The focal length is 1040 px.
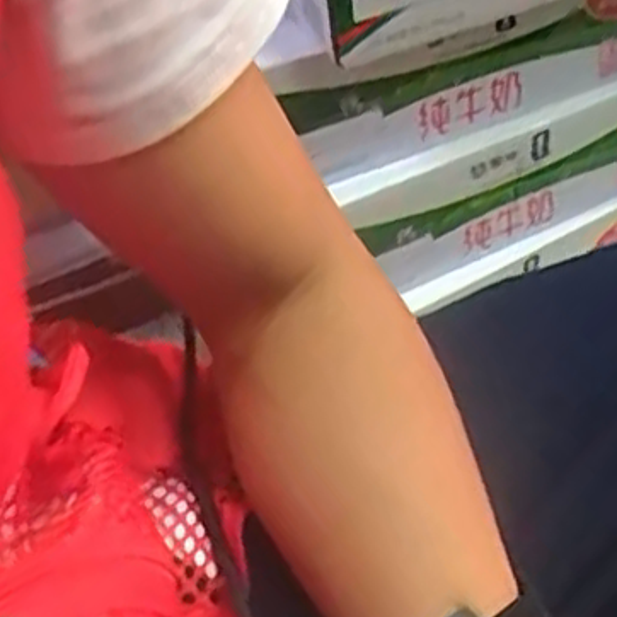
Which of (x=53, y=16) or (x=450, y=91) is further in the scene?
(x=450, y=91)

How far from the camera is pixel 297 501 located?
389 millimetres

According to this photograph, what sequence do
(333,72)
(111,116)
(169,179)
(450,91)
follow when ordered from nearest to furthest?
(111,116)
(169,179)
(333,72)
(450,91)

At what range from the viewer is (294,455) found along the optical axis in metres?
0.387

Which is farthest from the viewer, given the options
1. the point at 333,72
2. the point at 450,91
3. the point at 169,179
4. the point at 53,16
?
the point at 450,91

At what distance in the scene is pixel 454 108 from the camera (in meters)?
0.731

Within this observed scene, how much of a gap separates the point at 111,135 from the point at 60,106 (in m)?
0.018

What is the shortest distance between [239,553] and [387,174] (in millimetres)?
384

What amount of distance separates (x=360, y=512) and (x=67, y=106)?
174 millimetres

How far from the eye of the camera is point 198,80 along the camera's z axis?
0.318m

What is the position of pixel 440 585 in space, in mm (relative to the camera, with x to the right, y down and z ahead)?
(46, 96, 366)

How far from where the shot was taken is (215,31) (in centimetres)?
31.5

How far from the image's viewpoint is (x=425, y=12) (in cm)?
62.3

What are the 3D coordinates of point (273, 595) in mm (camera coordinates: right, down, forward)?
(-13, 107, 398)

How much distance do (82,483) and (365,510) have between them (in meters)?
0.098

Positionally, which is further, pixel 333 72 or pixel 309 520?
pixel 333 72

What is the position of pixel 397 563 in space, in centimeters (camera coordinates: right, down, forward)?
(3.2, 8.9, 36.8)

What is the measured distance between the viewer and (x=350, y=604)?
1.242 ft

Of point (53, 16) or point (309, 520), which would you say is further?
point (309, 520)

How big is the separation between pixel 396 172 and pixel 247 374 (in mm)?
368

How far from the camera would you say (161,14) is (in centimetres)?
30.1

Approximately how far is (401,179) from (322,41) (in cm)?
15.5

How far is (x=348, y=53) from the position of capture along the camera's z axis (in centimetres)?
62.1
